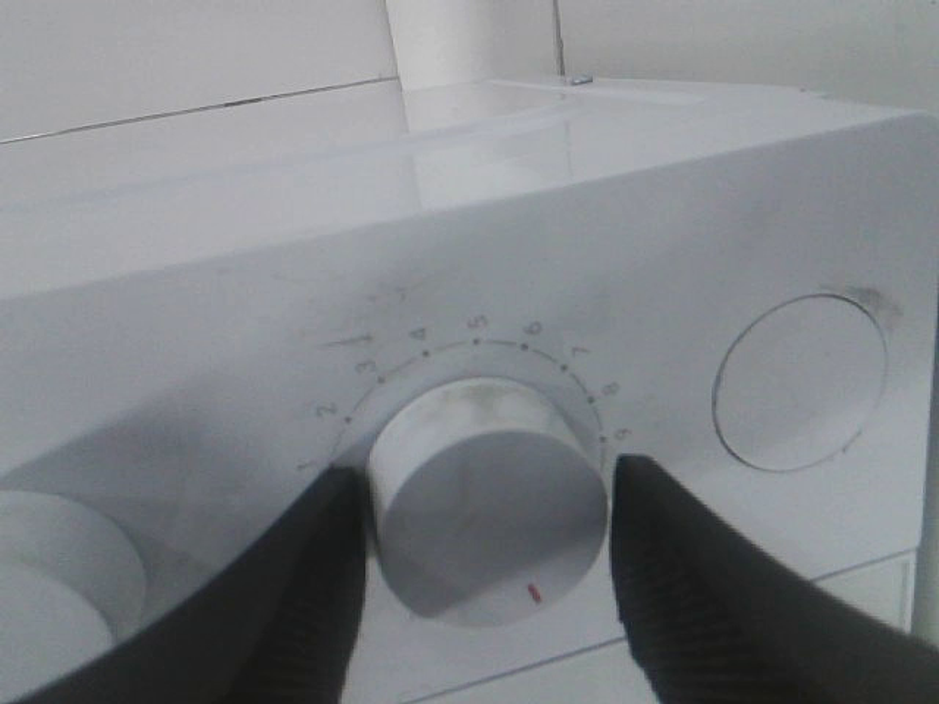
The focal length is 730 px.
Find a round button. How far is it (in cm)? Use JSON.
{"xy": [800, 382], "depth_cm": 13.4}
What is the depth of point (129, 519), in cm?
11.6
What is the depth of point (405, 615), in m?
0.134
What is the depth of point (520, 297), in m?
0.118
